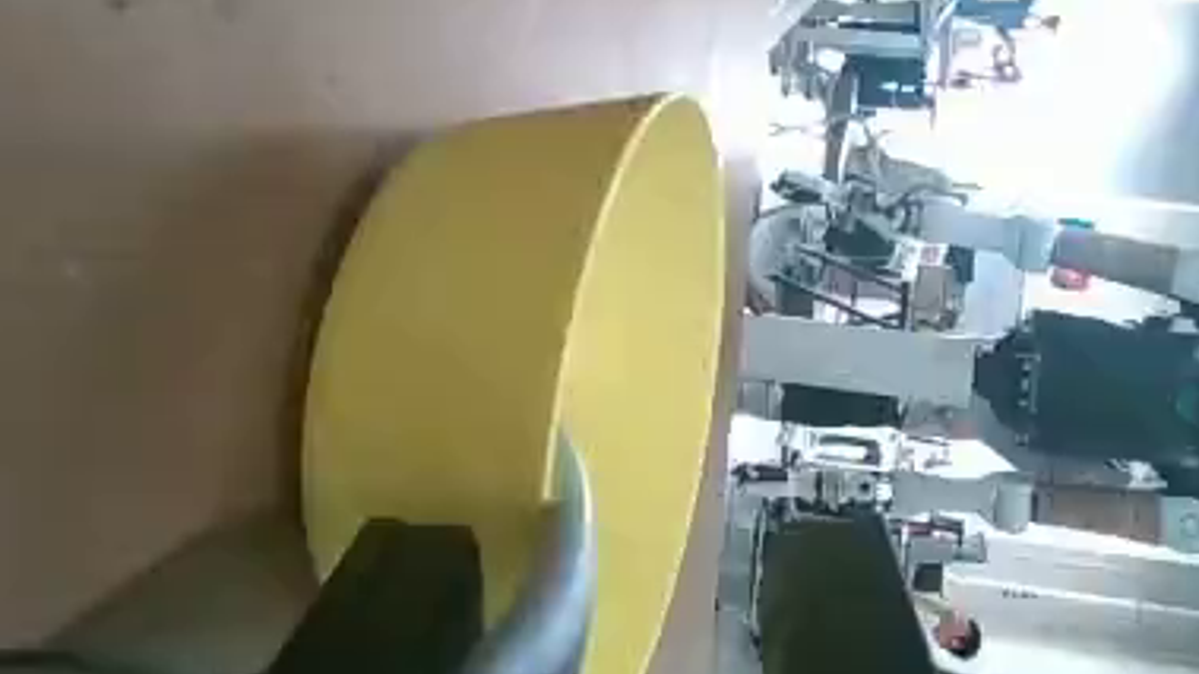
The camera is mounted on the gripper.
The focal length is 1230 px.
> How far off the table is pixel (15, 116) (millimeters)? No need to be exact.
0 millimetres
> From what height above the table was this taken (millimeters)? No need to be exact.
98 millimetres
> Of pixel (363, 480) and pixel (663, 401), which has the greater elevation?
pixel (663, 401)
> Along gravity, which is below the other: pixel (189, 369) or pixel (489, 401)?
pixel (189, 369)
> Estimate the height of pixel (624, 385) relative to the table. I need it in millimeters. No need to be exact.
30 millimetres
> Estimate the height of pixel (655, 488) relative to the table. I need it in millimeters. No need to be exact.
40 millimetres
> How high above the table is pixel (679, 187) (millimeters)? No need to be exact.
40 millimetres
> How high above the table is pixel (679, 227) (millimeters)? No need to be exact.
40 millimetres
